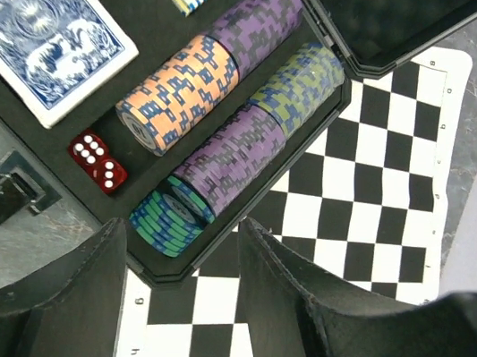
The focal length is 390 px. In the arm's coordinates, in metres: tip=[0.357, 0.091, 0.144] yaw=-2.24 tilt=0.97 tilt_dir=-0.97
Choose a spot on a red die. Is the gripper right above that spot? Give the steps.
Red die: at (107, 173)
Spot straight below the gripper: (109, 207)
Gap right in the picture ≈ -0.012 m
Gap up in the picture ≈ 0.023 m
Picture right, in the arm's axes = (cos(yaw), sin(yaw)) = (cos(-2.24), sin(-2.24)) = (-0.620, -0.784)
Picture up, in the arm's axes = (-sin(yaw), cos(yaw)) = (0.784, -0.620)
Move = gap right * picture right + gap up * picture up = -0.012 * (-0.620, -0.784) + 0.023 * (0.784, -0.620) = (0.025, -0.005) m
New position = tip + move = (0.357, 0.091) + (0.025, -0.005) = (0.382, 0.086) m
Length of the move = sqrt(0.025^2 + (-0.005)^2) = 0.025 m
Lined up (within 0.02 m)? 0.025 >= 0.02, so no
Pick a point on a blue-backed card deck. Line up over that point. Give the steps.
Blue-backed card deck: at (28, 14)
Spot straight below the gripper: (109, 207)
Gap right in the picture ≈ -0.055 m
Gap up in the picture ≈ 0.102 m
Picture right, in the arm's axes = (cos(yaw), sin(yaw)) = (cos(-2.24), sin(-2.24)) = (-0.620, -0.784)
Picture up, in the arm's axes = (-sin(yaw), cos(yaw)) = (0.784, -0.620)
Move = gap right * picture right + gap up * picture up = -0.055 * (-0.620, -0.784) + 0.102 * (0.784, -0.620) = (0.114, -0.020) m
New position = tip + move = (0.357, 0.091) + (0.114, -0.020) = (0.471, 0.071) m
Length of the move = sqrt(0.114^2 + (-0.020)^2) = 0.116 m
Lined up already (within 0.02 m)? 0.116 >= 0.02, so no
